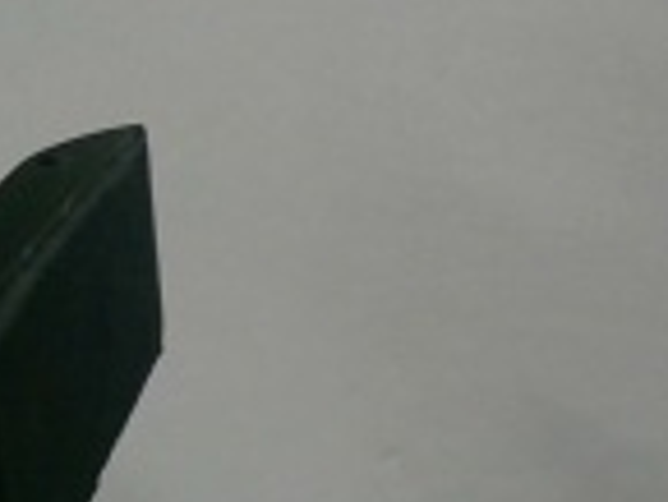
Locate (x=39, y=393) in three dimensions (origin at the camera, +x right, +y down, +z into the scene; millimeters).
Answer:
(-22, 10, 78)

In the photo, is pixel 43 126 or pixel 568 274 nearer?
pixel 568 274

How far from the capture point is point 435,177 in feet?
0.664

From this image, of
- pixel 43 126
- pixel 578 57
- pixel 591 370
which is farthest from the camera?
pixel 43 126

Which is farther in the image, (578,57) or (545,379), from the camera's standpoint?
(578,57)

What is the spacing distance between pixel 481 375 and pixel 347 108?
0.223 ft

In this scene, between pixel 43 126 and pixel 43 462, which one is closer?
pixel 43 462

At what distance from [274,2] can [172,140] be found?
42 millimetres

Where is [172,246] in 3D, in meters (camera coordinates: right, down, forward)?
(-0.033, -0.002, 0.216)

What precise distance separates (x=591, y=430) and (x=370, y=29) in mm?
103

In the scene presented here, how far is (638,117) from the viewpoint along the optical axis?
0.193 meters

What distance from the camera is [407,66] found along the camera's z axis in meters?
0.217

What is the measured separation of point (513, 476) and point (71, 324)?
0.108 m

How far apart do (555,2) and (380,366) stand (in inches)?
3.47

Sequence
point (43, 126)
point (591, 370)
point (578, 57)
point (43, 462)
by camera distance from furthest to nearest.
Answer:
point (43, 126)
point (578, 57)
point (591, 370)
point (43, 462)

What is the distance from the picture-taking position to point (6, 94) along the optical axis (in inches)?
9.90

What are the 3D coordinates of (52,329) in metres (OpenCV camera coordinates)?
(-0.021, 0.006, 0.080)

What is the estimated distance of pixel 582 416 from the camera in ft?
0.567

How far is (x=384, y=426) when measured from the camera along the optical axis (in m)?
0.183

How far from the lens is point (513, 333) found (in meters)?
0.183

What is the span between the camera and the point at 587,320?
18.0 cm

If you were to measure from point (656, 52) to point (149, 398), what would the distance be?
12.2 cm

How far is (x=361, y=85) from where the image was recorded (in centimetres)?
21.9
